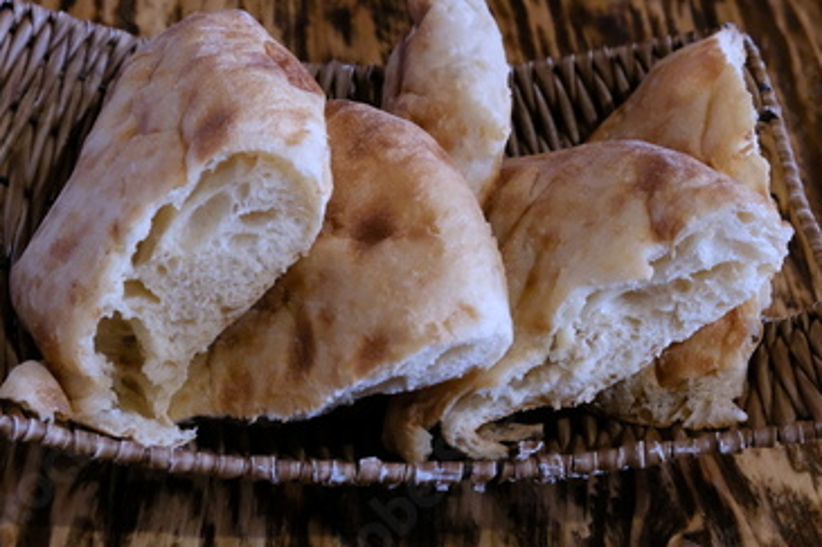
- From end to end, how long is the torn pita bread at (597, 282), in mm? Leave out the unit.
= 129
- how far apart the wicker basket at (37, 142) and the torn pita bread at (597, 282)
(Unit: mm) Leave out the unit.
= 211
